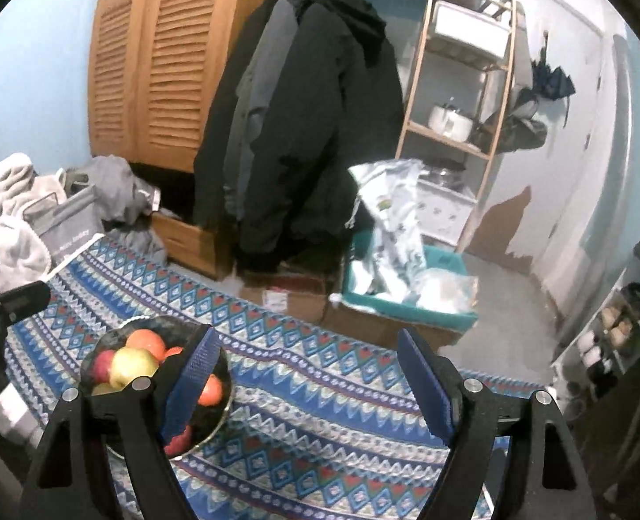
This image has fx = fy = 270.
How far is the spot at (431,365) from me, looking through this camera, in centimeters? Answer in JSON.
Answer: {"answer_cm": 8.2}
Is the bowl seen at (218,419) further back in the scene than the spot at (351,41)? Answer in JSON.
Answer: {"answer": false}
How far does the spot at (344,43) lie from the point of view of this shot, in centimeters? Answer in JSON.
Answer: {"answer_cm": 49.9}
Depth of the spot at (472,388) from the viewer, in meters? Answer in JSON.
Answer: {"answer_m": 0.069}
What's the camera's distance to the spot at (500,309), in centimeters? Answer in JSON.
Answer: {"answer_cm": 123.4}
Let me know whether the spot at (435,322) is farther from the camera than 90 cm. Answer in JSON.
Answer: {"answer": false}
